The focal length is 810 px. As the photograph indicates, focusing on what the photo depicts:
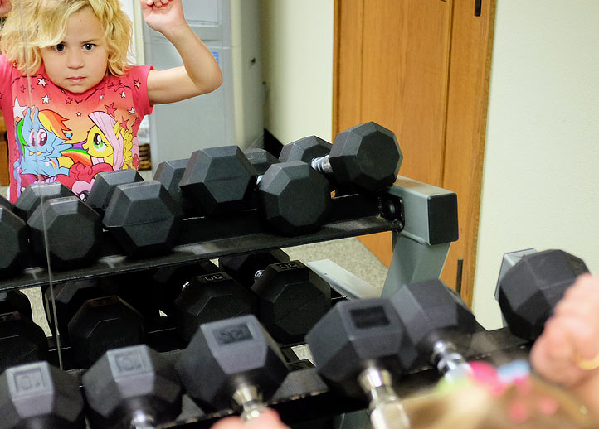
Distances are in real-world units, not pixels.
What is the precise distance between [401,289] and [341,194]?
0.31 metres

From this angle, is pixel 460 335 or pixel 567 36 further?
pixel 567 36

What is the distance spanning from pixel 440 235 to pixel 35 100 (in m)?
0.67

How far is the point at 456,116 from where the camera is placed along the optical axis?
5.71 feet

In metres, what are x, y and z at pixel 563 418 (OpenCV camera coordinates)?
(0.17, 0.13, 0.51)

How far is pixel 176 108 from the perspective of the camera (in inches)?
60.4

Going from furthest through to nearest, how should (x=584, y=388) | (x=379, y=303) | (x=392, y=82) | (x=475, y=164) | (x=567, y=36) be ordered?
(x=392, y=82) → (x=475, y=164) → (x=567, y=36) → (x=379, y=303) → (x=584, y=388)

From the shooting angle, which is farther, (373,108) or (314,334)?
(373,108)

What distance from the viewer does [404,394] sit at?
2.62ft

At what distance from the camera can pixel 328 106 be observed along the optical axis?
229cm

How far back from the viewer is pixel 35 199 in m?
1.03

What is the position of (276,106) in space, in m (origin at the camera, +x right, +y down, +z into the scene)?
(-0.06, -0.27, 2.02)

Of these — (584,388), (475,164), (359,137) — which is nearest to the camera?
(584,388)

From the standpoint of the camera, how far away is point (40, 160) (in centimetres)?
126

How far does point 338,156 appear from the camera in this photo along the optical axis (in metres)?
1.04

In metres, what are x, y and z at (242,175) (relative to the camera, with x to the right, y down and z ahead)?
(-0.07, -0.05, 1.02)

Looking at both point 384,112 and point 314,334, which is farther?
point 384,112

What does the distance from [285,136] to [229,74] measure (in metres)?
0.27

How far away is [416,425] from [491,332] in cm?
32

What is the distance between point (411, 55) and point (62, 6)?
937 millimetres

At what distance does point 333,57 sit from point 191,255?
4.56 feet

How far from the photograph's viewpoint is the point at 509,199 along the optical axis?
159 cm

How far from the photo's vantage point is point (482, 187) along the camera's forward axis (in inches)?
65.9
